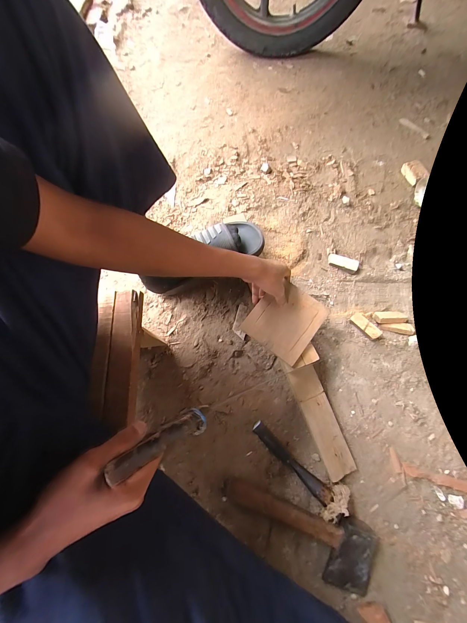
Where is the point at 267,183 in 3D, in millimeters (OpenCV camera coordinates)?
(95, -361, 701)

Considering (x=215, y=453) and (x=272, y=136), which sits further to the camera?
(x=272, y=136)

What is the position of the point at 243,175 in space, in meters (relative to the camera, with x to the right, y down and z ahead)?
(0.028, -0.399, 0.727)

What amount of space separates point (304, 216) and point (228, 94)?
1.757 feet

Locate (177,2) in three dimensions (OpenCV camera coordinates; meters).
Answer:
(-0.232, -1.280, 1.027)

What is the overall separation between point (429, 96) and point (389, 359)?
0.870 meters

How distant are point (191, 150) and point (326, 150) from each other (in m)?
0.410

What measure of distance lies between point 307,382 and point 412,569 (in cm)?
35.6

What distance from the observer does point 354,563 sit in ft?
1.395

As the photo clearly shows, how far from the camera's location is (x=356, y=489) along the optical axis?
47.7cm

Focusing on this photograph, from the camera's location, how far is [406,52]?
869 mm

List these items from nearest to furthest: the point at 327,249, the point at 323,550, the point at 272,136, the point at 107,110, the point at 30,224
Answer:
the point at 30,224, the point at 107,110, the point at 323,550, the point at 327,249, the point at 272,136

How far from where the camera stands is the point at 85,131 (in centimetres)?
26.2

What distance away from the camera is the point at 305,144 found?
753mm

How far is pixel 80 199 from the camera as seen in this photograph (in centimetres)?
24.5

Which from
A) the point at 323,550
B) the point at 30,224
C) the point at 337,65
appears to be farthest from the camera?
the point at 337,65

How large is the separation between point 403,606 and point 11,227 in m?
0.774

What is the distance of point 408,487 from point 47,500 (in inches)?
22.83

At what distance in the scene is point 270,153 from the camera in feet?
2.437

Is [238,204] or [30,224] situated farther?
[238,204]

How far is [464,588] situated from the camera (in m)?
0.424

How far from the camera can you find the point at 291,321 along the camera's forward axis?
0.486 metres
